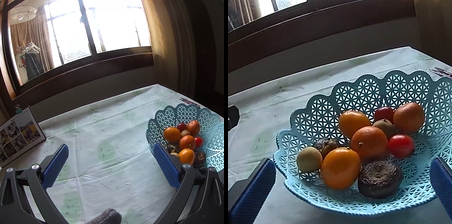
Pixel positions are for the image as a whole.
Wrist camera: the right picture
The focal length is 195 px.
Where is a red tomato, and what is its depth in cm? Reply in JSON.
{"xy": [401, 146], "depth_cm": 19.0}
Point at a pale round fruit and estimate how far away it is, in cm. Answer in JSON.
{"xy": [309, 160], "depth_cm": 17.6}
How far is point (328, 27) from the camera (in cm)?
74.6
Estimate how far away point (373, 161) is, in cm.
18.0
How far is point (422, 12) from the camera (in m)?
0.740
